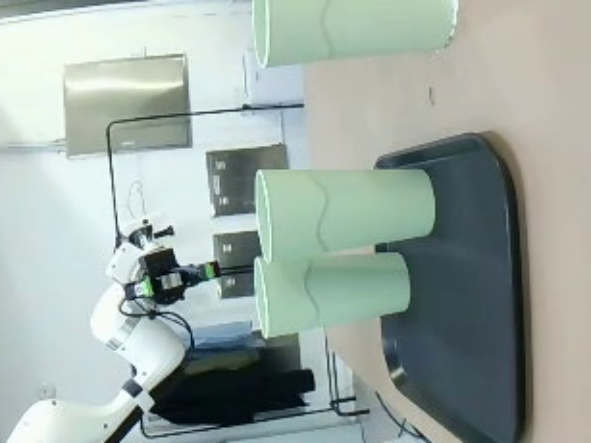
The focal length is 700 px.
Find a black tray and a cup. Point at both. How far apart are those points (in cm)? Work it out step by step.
Black tray: at (455, 349), depth ≈ 63.6 cm
Cup: at (312, 14), depth ≈ 50.8 cm
Difference in the image plane ≈ 29.4 cm
Depth difference = 63.6 - 50.8 = 12.8 cm
Distance = √(difference in the image plane² + depth difference²) = √(29.4² + 12.8²) = 32.1 cm
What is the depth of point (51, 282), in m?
4.209
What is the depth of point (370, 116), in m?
0.812
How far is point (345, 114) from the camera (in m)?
0.928
